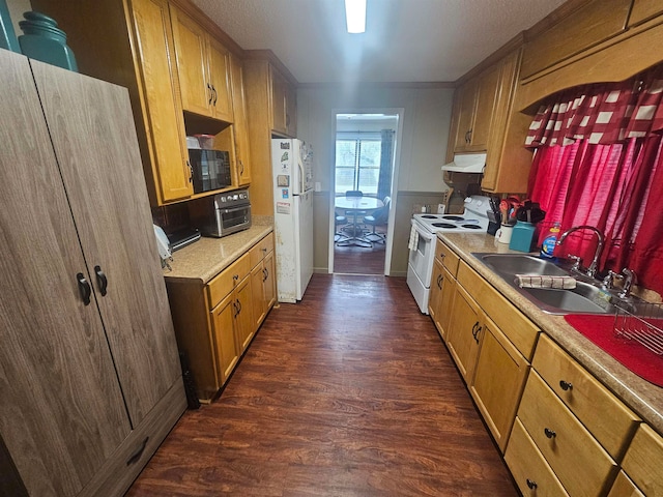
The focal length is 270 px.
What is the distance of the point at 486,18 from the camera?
5.51ft

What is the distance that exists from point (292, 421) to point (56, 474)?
1.04 meters

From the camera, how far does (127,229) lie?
3.98ft

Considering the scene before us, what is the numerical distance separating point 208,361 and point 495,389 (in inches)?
65.0

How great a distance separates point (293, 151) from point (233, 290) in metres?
1.38

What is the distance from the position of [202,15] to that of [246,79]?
0.68m

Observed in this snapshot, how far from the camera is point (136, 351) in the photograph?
4.21 feet

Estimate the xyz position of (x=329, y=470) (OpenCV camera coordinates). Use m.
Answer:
(-0.01, 1.13, 1.39)

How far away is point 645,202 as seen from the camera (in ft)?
4.33

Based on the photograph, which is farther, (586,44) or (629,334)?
(586,44)

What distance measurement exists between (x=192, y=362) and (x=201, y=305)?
1.39 ft

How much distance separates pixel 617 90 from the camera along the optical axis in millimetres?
1406

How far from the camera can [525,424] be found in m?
1.22

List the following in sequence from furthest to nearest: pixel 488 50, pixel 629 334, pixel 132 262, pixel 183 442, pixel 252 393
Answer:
pixel 488 50 → pixel 252 393 → pixel 183 442 → pixel 132 262 → pixel 629 334

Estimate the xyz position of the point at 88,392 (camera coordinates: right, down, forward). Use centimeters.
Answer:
(-93, 56, 105)

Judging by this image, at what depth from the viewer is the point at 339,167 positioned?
6.82 metres

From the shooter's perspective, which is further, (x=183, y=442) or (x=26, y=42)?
(x=183, y=442)

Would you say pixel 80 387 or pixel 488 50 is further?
pixel 488 50

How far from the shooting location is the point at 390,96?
323cm

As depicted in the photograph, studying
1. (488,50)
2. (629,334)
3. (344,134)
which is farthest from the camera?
(344,134)

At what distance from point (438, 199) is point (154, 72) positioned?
311 cm

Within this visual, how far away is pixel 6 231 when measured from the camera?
0.80 metres

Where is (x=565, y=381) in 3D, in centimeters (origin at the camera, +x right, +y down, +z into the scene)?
(86, 49, 101)
